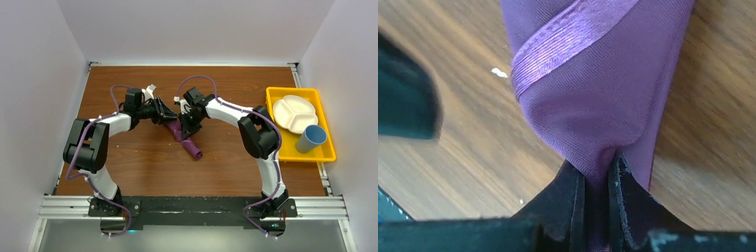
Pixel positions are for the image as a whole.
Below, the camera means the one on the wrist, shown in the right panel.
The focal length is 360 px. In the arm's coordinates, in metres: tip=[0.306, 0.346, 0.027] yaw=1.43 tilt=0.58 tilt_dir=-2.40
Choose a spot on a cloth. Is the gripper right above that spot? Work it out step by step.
Cloth: at (595, 28)
Spot straight below the gripper: (612, 141)
Error right in the picture ~ 0.009 m (as if seen from straight overhead; perspective puts the point's pixel left of the landing spot)
Error up in the picture ~ 0.062 m
Picture right, in the arm's axes = (cos(yaw), sin(yaw)) = (cos(1.43), sin(1.43)) = (0.140, 0.990)
Picture up, in the arm's axes = (-sin(yaw), cos(yaw)) = (-0.990, 0.140)
Move = error right * picture right + error up * picture up = 0.009 * (0.140, 0.990) + 0.062 * (-0.990, 0.140) = (-0.060, 0.018) m
Goal = tip + move = (0.306, 0.346) + (-0.060, 0.018) = (0.246, 0.364) m
Distance to move = sqrt((-0.060)**2 + 0.018**2) = 0.063 m
Lined up (within 0.02 m)? 0.063 >= 0.02, so no
